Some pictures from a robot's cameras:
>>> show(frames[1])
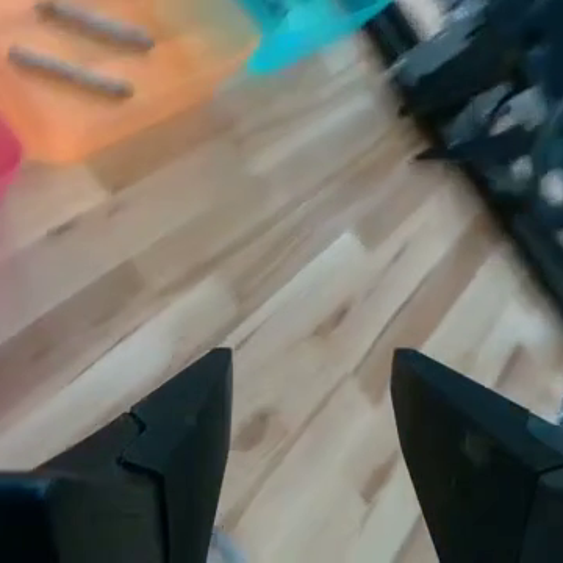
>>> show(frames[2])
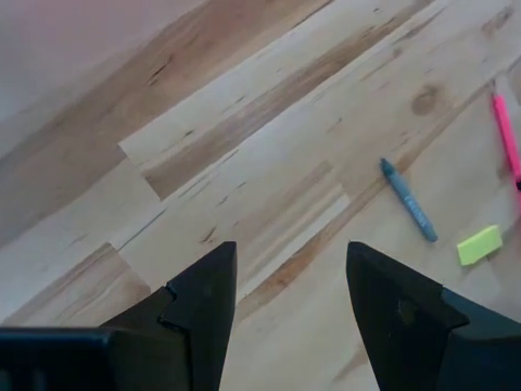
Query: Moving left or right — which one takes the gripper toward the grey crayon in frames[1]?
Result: left
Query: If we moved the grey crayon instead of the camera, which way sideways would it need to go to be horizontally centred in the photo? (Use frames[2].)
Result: left
